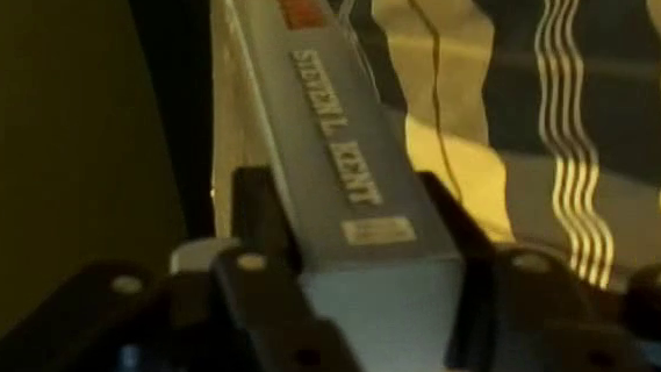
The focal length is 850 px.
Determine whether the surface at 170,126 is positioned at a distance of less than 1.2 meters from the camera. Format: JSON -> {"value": false}
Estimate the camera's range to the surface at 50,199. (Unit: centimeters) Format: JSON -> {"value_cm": 233.2}
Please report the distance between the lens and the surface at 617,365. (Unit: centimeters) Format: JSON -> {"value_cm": 10.4}
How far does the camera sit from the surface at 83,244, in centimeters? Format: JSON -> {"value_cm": 242.8}
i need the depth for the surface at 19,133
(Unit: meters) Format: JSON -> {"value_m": 2.233}
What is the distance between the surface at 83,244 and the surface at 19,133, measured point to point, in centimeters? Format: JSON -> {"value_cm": 39.4}
